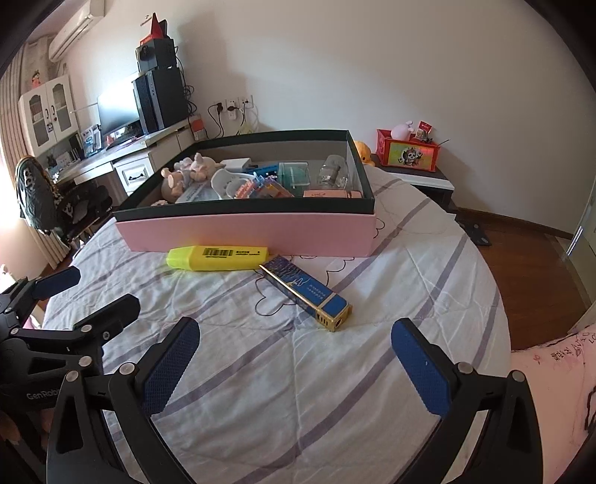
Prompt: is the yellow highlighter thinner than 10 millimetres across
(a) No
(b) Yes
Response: a

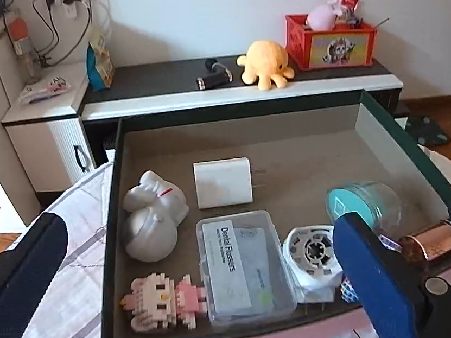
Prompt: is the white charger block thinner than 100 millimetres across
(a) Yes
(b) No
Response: a

